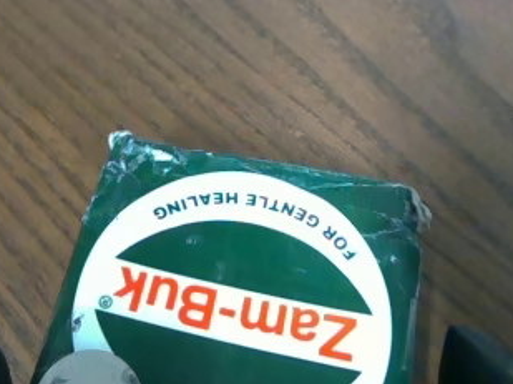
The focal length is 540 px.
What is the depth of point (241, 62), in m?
0.15
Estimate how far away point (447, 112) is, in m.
0.14
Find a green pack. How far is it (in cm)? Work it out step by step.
Pixel: (223, 374)
Endpoints: (58, 299), (410, 365)
Span in the image = √((410 - 58)² + (365 - 299)²) = 358 px
Real span ≈ 6.2 cm
Distance from the camera = focal length · real span / span in the image = 540 · 6.2 / 358 = 9.4 cm
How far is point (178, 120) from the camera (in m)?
0.14
